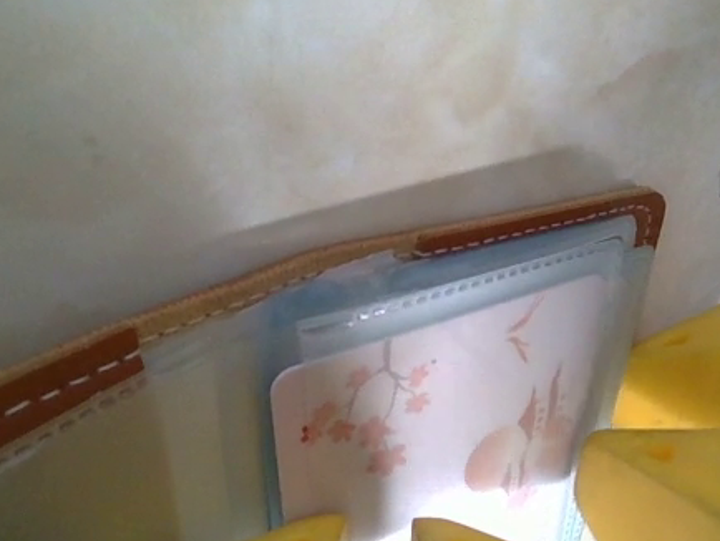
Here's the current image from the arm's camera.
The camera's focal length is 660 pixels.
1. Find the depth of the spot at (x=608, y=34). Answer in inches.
4.0 inches
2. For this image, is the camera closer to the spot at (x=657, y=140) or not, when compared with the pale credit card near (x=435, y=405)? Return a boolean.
False
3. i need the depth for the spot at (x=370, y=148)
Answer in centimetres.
8.5 centimetres
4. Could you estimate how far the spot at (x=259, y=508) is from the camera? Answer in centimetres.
9.2 centimetres
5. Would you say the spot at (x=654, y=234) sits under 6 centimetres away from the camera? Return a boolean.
False
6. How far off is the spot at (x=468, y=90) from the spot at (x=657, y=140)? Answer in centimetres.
5.0 centimetres
